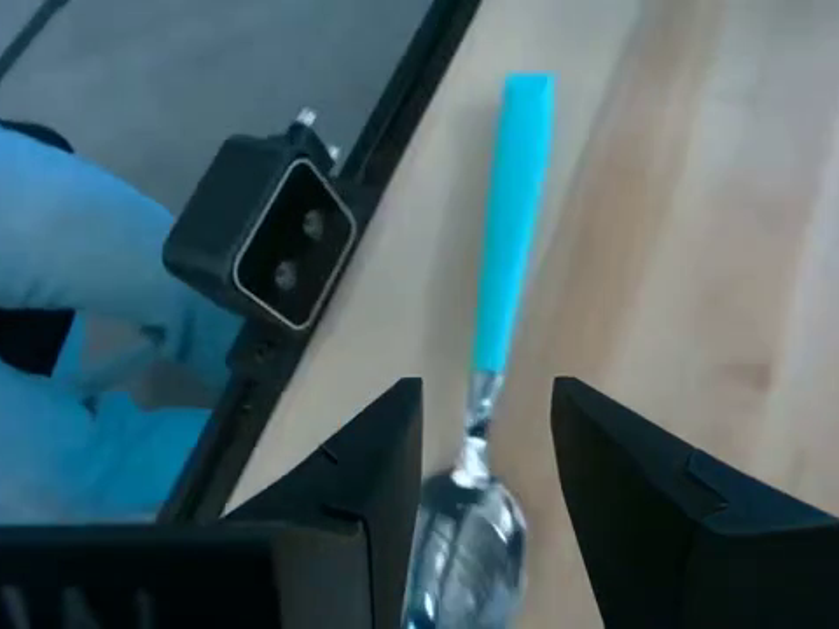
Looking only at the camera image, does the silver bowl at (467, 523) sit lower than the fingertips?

yes

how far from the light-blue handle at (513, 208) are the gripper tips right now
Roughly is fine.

0.10m

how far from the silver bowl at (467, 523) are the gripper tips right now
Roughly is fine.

0.06m

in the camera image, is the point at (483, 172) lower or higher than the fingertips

higher

